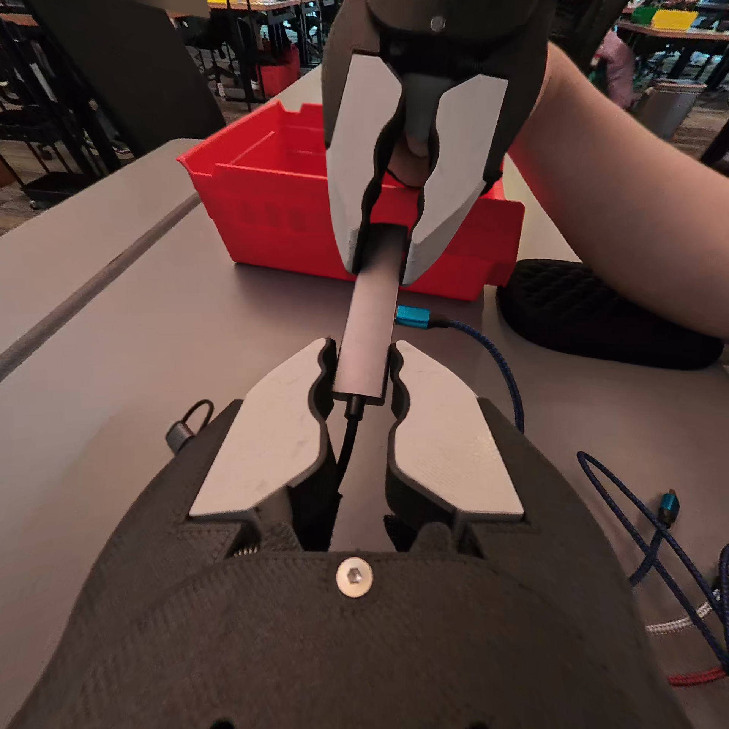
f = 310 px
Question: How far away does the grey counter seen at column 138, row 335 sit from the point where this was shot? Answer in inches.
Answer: Maybe 10.5 inches.

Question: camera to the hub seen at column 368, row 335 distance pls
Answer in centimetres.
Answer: The hub seen at column 368, row 335 sits about 12.9 centimetres away.

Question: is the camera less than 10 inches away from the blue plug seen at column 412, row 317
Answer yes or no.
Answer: Yes

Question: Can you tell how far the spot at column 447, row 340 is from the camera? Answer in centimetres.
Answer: Depth: 27.6 centimetres.

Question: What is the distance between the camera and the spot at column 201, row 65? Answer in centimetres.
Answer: That's 378.7 centimetres.

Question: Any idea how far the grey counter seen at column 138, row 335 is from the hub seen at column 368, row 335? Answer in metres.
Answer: They're about 0.242 metres apart.

